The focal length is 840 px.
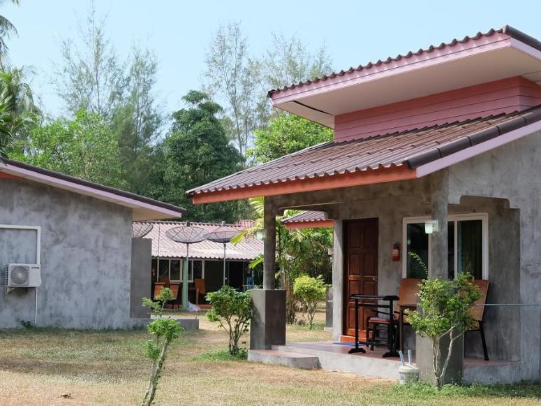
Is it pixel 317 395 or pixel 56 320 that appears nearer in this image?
pixel 317 395

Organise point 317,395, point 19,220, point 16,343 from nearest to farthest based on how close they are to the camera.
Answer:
point 317,395 → point 16,343 → point 19,220

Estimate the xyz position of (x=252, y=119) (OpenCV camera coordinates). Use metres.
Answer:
(-0.98, -4.47, 45.27)

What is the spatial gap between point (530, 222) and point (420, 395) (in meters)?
3.10

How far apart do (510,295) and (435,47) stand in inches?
136

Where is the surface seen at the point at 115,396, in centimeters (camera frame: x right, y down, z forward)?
(-169, 211, 907)

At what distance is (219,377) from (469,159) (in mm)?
4255

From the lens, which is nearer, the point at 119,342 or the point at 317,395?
the point at 317,395

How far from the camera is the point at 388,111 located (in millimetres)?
13487

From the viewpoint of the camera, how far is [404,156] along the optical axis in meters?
10.3

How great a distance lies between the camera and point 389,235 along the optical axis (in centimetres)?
1367

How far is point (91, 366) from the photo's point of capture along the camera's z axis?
38.8 ft

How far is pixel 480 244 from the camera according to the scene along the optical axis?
12.2 m

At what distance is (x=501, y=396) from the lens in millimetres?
10107

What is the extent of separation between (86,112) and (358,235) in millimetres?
28079

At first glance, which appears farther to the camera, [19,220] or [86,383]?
[19,220]

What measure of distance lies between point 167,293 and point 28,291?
451 inches

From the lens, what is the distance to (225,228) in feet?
101

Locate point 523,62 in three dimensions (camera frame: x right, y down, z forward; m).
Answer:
(3.19, -1.78, 11.07)

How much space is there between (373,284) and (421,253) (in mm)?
1344

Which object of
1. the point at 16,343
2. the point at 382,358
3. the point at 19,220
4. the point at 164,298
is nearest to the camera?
the point at 164,298

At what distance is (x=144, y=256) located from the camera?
810 inches

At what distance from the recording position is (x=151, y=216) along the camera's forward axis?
20.5m
